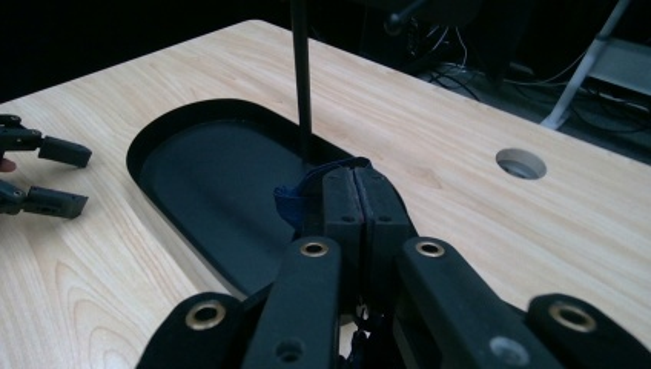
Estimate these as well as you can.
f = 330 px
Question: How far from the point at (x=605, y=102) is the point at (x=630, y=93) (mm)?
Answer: 103

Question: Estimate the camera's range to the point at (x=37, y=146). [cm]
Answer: 32.4

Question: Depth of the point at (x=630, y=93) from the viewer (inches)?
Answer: 61.6

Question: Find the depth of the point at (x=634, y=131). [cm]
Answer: 144.0

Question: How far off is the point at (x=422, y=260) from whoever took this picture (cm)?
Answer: 6.8

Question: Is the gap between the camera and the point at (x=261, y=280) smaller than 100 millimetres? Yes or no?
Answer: No

